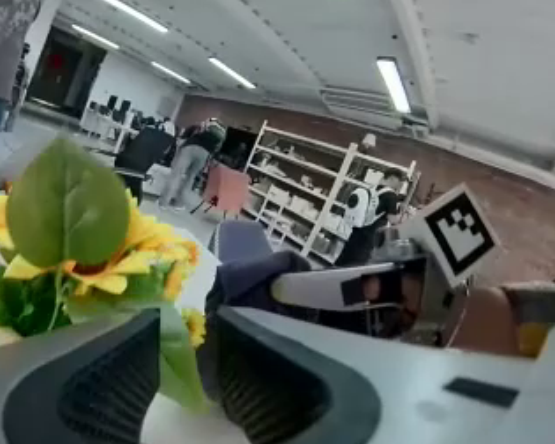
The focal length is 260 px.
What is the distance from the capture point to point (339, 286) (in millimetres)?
226

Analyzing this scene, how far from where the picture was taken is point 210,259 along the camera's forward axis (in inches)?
23.25

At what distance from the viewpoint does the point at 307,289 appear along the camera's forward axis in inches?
9.08

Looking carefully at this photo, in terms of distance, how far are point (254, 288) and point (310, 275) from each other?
0.048m

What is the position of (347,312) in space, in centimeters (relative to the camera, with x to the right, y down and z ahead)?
(6.3, 7.8, 24.0)

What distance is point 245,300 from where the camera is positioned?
0.755ft

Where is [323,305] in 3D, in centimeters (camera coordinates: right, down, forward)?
(3.9, 6.9, 22.9)

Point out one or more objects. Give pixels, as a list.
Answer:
- green leaf [178,363]

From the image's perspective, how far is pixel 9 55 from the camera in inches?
22.65

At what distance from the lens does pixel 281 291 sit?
236 mm

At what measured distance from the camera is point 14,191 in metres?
0.083

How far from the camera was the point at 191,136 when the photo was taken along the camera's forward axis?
295.1cm
